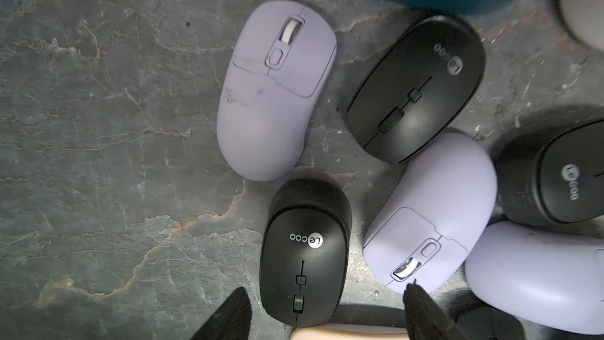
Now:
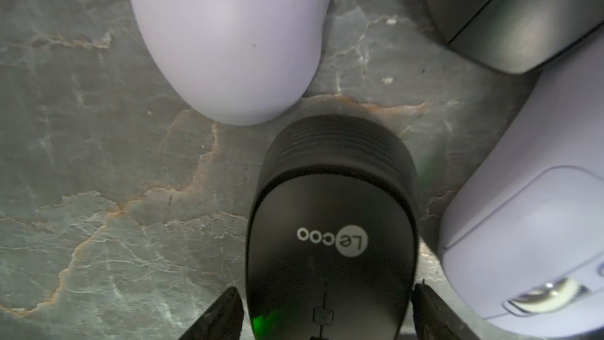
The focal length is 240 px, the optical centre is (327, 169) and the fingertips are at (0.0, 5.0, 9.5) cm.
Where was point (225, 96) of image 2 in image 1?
[253, 165]
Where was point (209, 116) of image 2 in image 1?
[242, 175]
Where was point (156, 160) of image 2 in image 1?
[207, 198]
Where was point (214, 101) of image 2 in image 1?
[246, 167]
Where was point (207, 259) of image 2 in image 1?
[232, 258]
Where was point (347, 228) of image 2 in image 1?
[313, 234]
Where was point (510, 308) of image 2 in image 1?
[394, 277]
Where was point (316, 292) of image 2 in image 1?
[297, 267]
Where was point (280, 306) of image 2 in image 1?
[277, 277]
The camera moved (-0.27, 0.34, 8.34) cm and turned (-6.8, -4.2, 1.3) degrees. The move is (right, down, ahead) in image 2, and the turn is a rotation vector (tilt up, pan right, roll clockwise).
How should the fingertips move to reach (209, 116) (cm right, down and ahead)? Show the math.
In image 1: (242, 175)
Lens distortion: small
Corrected for the turn = (242, 175) rotated by (6.8, 4.2, -1.3) degrees = (261, 148)
Parallax in x = 261 - 209 = 52 px
Pixels from centre = 261 - 327 = -66 px
Depth = (focal length * move right - pixels from centre * move ahead) / parallax = (240 * (-0.27) - (-66) * 8.34) / 52 = (-64.8 - (-550.44)) / 52 = 485.64 / 52 = 9.3 cm
Right of the camera ~ -4.6 cm
Down from the camera ~ -1.9 cm
From the fingertips = (right, down, depth) - fingertips = (-4.6, -1.9, 9.3) - (0.0, 5.0, 9.5) = (-4.6, -6.9, -0.2) cm
Would the fingertips close on that exact spot? no
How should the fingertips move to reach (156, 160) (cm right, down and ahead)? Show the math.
In image 1: (207, 198)
Lens distortion: small
Corrected for the turn = (207, 198) rotated by (6.8, 4.2, -1.3) degrees = (229, 171)
Parallax in x = 229 - 156 = 73 px
Pixels from centre = 229 - 327 = -98 px
Depth = (focal length * move right - pixels from centre * move ahead) / parallax = (240 * (-0.27) - (-98) * 8.34) / 73 = (-64.8 - (-817.32)) / 73 = 752.52 / 73 = 10.3 cm
Right of the camera = (x - centre x) * depth / focal length = (156 - 327) * 10.3 / 240 = -7.3 cm
Down from the camera = (y - centre y) * depth / focal length = (160 - 169) * 10.3 / 240 = -0.4 cm
From the fingertips = (right, down, depth) - fingertips = (-7.3, -0.4, 10.3) - (0.0, 5.0, 9.5) = (-7.3, -5.4, 0.8) cm
Would the fingertips close on that exact spot? no
